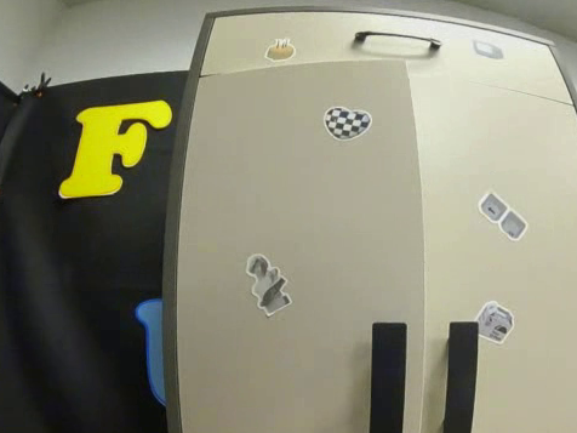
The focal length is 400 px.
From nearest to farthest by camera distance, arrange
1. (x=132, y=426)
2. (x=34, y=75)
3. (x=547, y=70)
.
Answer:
(x=547, y=70) < (x=132, y=426) < (x=34, y=75)

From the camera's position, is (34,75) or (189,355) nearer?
(189,355)

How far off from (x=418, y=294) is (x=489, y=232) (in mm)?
115

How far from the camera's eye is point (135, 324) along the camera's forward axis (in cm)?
87.0

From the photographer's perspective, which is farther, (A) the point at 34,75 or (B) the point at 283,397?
(A) the point at 34,75

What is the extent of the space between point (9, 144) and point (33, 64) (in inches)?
16.92

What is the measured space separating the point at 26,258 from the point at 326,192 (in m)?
0.879

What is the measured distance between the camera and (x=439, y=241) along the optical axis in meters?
0.367

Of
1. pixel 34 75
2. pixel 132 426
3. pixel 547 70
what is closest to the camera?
pixel 547 70

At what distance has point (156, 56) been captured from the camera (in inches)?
45.65

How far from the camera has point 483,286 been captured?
1.167ft

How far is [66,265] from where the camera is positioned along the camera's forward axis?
88.3 centimetres

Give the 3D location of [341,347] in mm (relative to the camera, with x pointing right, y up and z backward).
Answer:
(49, -136, -337)

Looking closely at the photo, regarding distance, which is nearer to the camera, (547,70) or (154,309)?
(547,70)

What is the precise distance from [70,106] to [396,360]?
1.209 m

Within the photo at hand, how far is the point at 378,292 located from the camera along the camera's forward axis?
1.146 feet

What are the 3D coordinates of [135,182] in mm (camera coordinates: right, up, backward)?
(-408, 121, -992)

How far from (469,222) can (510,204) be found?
0.216 feet

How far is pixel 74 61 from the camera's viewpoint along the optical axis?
1.120m

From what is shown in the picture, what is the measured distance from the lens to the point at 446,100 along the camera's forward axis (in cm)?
41.9

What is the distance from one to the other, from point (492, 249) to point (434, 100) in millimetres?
205

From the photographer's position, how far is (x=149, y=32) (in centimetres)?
120.4

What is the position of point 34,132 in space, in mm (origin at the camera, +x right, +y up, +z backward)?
(-763, 344, -986)
